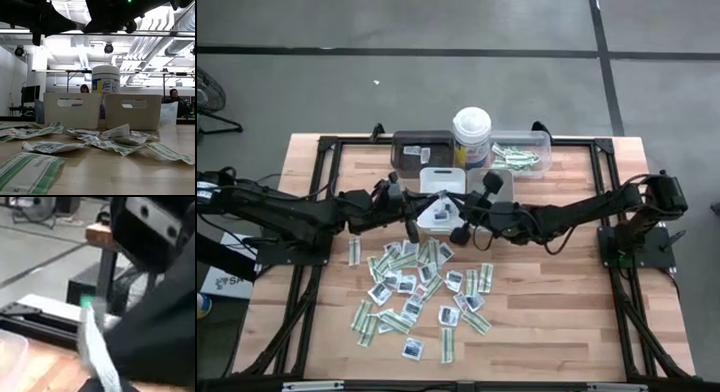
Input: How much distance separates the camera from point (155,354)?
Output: 133mm
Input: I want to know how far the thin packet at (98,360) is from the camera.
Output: 103mm
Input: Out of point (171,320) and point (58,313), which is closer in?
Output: point (171,320)
